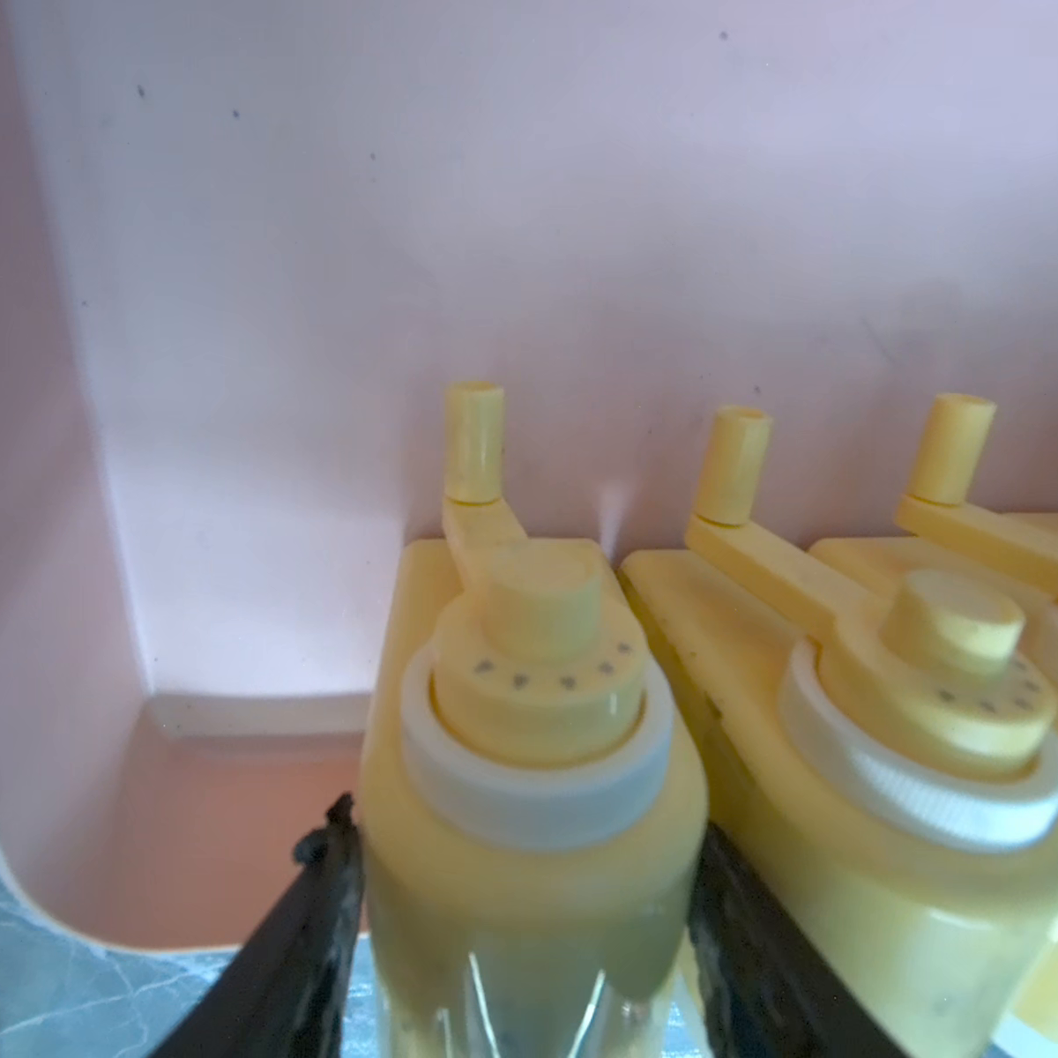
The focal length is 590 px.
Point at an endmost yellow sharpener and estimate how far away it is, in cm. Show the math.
Pixel: (869, 711)
Edge pixels: (726, 831), (1013, 603)
Span in the image = √((1013 - 726)² + (831 - 603)²) = 367 px
Actual span ≈ 4.8 cm
Depth = focal length × actual span / span in the image = 590 × 4.8 / 367 = 7.7 cm
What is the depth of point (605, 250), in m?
0.12
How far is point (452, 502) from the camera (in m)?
0.11
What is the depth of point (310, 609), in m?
0.14
